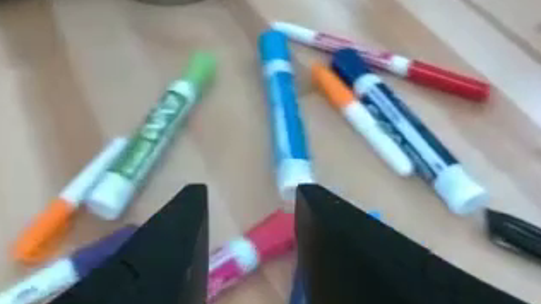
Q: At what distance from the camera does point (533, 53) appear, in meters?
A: 0.357 meters.
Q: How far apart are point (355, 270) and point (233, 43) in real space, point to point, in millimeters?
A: 299 millimeters.
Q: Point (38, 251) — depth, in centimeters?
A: 26.4 centimeters.
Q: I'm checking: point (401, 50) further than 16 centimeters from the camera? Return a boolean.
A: True
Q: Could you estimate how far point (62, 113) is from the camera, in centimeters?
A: 32.5 centimeters.
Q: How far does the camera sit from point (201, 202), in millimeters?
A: 96 millimeters.
